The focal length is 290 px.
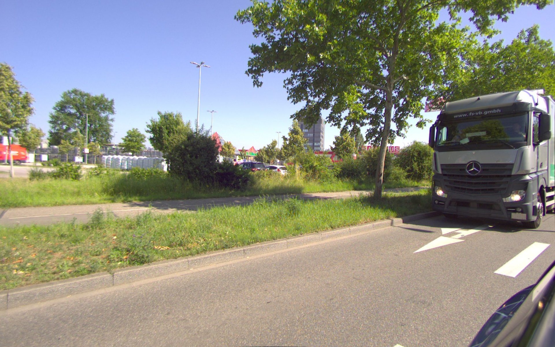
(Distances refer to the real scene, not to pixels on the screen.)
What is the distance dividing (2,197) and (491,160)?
48.9ft

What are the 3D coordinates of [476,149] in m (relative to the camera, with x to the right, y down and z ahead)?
(5.71, -0.56, 8.07)

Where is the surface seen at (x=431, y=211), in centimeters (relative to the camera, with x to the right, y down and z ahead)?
(533, 135, 968)

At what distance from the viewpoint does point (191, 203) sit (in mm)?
11073

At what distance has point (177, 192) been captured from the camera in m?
13.0

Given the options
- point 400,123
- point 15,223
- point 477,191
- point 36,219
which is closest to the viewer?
point 15,223

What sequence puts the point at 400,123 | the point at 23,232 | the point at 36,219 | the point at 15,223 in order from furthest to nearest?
1. the point at 400,123
2. the point at 36,219
3. the point at 15,223
4. the point at 23,232

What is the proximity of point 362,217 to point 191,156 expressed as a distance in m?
9.97

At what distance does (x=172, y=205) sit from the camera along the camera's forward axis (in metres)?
10.4

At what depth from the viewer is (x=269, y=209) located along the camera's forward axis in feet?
26.3

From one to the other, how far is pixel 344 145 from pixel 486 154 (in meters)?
25.4

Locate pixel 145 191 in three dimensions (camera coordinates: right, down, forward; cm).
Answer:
(-562, 91, 1254)

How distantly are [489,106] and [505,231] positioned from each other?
3.31 metres

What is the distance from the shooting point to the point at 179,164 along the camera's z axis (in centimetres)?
1454

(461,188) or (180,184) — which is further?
(180,184)

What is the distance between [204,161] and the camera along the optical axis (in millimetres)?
14816

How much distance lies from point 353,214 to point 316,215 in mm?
1117

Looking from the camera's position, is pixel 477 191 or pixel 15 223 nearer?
pixel 15 223

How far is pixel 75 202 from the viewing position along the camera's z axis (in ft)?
32.9

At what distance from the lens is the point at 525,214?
7.27m

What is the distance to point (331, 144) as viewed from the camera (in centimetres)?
3458

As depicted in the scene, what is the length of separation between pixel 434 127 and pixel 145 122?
31140 millimetres

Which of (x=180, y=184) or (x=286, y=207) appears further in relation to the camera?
(x=180, y=184)
